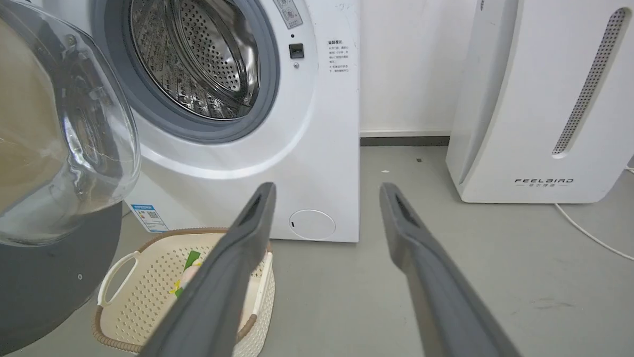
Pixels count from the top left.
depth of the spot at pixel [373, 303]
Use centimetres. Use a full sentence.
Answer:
The distance from the camera to the spot at pixel [373, 303] is 56.7 cm.
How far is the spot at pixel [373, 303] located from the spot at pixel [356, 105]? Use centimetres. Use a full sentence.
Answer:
The 3D distance between the spot at pixel [373, 303] and the spot at pixel [356, 105] comes to 41.7 cm.
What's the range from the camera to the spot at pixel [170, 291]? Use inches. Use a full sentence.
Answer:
The distance from the camera to the spot at pixel [170, 291] is 24.0 in.
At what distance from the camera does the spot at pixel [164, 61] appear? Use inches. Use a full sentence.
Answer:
The distance from the camera to the spot at pixel [164, 61] is 25.4 in.
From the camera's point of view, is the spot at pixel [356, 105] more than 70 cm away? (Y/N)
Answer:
N.
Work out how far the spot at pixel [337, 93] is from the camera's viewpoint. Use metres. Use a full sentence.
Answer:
The z-distance from the camera to the spot at pixel [337, 93] is 0.427 m.
